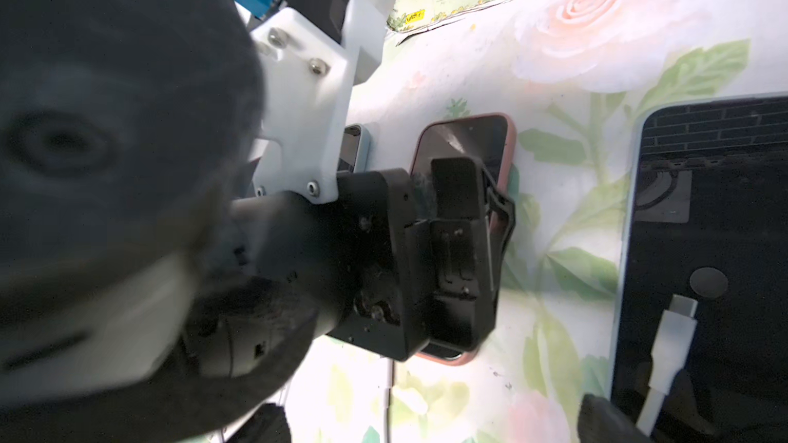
fingertips → the phone near (479, 137):
17.3 cm
